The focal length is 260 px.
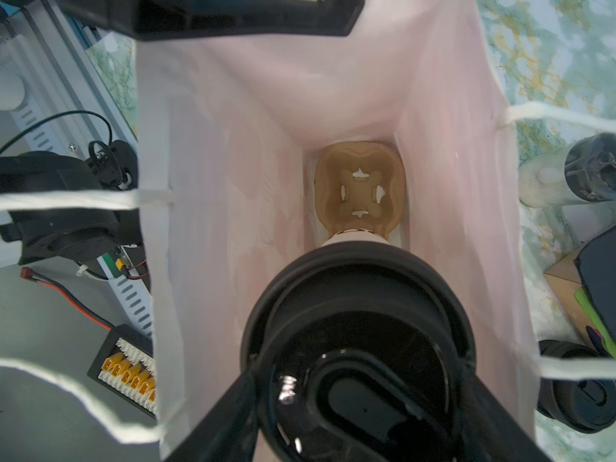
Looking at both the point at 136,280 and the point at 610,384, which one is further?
the point at 136,280

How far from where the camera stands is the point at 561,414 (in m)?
0.256

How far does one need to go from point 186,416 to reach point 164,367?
0.023m

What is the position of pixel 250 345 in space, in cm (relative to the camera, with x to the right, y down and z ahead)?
(-1.9, 3.8, 9.8)

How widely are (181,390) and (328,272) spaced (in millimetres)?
81

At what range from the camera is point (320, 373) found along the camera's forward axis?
8.1cm

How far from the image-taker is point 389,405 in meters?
0.080

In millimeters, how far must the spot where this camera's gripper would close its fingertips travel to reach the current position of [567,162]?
295

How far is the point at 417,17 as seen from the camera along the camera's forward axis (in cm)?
10.0

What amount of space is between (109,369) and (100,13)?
1.407 ft

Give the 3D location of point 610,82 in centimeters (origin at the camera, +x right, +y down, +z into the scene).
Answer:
(40.0, -18.6, 27.3)

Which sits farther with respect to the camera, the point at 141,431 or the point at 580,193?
the point at 580,193

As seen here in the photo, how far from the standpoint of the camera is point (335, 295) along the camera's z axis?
7.9 centimetres

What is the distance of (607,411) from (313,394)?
39.6cm

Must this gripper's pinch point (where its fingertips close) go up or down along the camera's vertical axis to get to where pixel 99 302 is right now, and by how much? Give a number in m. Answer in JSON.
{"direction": "down", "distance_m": 0.044}

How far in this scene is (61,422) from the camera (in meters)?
0.425

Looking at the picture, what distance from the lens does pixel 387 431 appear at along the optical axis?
82 mm

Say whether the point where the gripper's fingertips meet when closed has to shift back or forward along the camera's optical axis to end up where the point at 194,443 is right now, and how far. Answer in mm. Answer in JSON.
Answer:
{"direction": "back", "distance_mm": 32}

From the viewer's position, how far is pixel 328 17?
0.095m

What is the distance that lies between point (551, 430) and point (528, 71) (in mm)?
458

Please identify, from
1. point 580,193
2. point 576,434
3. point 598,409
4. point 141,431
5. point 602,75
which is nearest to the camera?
point 141,431

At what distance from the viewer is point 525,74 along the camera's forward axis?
0.967 ft

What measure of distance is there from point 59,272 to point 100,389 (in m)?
0.160

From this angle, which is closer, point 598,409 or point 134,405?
point 598,409

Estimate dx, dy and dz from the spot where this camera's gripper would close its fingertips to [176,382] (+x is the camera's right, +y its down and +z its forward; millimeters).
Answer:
(-67, 9, 22)

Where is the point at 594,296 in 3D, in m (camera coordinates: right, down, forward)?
(0.306, 0.067, 0.229)

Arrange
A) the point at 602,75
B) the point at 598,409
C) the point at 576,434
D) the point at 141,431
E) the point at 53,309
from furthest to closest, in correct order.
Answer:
the point at 53,309
the point at 576,434
the point at 602,75
the point at 598,409
the point at 141,431
